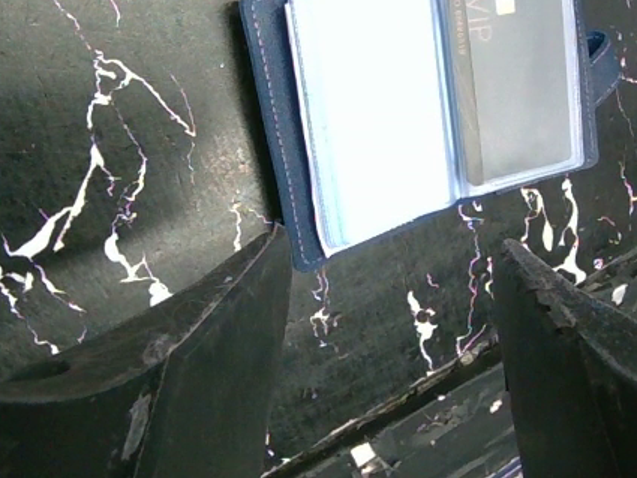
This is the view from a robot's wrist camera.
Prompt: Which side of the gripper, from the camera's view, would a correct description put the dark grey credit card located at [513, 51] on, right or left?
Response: right

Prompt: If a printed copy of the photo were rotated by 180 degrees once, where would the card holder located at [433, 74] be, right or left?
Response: left

